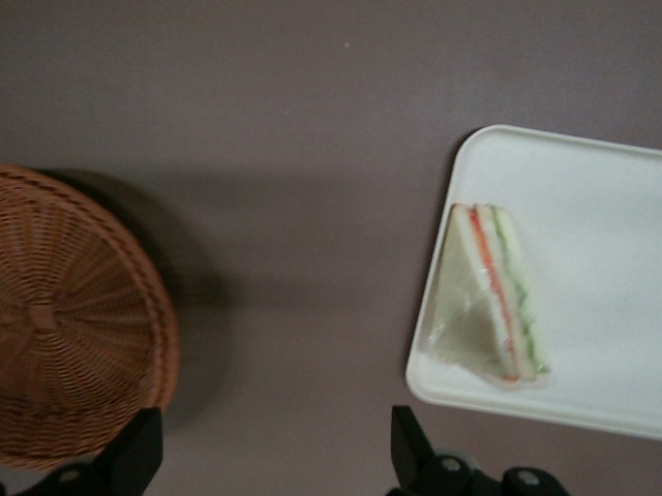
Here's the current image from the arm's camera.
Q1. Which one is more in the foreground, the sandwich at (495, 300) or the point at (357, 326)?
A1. The sandwich at (495, 300).

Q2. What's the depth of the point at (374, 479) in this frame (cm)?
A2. 43.1 cm.

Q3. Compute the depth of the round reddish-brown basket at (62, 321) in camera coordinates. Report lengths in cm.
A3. 38.0 cm.

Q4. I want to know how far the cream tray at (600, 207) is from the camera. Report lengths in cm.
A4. 34.7 cm.

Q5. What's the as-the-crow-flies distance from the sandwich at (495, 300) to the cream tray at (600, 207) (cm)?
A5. 14.1 cm.

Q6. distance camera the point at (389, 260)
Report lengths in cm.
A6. 36.8 cm.

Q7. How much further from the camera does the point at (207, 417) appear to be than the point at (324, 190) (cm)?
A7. 6.7 cm.

